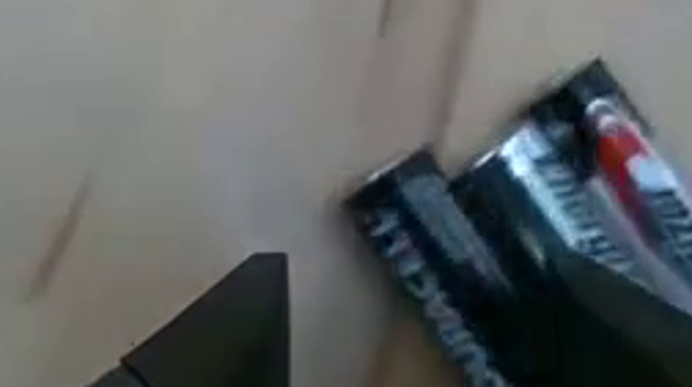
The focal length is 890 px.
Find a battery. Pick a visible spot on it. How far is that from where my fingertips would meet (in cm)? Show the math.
Where the fingertips would meet: at (409, 293), depth: about 10.9 cm
Battery: at (440, 262), depth: about 11.1 cm
Ahead = object depth - fingertip depth = 11.1 - 10.9 = 0.2 cm
Right of the fingertips: about 0.4 cm
Down from the fingertips: about -0.4 cm
Distance = sqrt(ahead^2 + right^2 + down^2) = sqrt(0.2^2 + 0.4^2 + (-0.4)^2) = 0.6 cm
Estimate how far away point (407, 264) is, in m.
0.111
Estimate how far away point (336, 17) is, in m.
0.124
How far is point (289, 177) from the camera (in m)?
0.118
